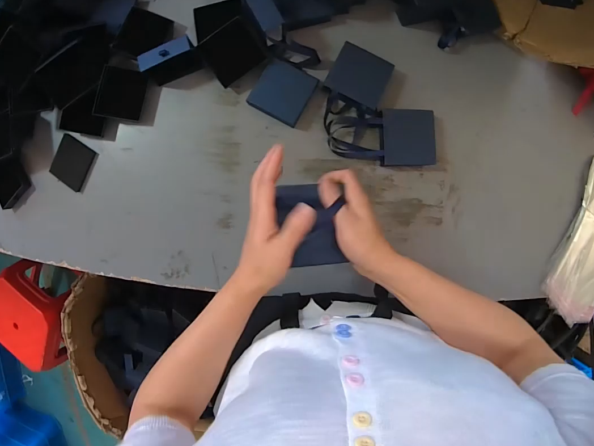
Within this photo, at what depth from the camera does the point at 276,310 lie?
1.501 feet

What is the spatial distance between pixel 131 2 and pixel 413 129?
55.1 cm

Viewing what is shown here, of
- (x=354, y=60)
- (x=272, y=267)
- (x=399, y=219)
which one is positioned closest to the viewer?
(x=272, y=267)

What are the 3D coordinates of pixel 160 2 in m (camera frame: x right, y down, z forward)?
(-0.263, -0.402, 0.524)

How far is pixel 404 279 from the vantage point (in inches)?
14.54

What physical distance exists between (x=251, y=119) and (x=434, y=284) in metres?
0.380

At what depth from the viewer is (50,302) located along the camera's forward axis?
0.877 metres

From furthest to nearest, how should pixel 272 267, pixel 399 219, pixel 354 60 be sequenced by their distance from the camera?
1. pixel 399 219
2. pixel 354 60
3. pixel 272 267

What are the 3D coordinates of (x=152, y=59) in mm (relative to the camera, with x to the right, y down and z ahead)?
(-221, -240, 455)

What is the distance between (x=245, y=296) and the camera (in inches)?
13.86

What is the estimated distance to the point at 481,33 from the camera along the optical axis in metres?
0.537

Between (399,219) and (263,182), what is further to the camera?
(399,219)

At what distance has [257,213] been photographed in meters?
0.363

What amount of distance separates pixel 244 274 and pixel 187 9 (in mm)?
467

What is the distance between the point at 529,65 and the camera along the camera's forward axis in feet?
1.783

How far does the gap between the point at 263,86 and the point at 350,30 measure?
18.7 centimetres

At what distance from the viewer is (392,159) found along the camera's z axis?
536 mm

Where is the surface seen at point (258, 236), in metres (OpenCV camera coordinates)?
(-0.039, 0.014, 0.352)

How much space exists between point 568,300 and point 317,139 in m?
0.648

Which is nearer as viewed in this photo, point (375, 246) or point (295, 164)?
point (375, 246)

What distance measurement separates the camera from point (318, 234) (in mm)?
384

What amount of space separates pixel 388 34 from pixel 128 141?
0.496 m

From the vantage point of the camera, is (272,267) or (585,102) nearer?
(272,267)
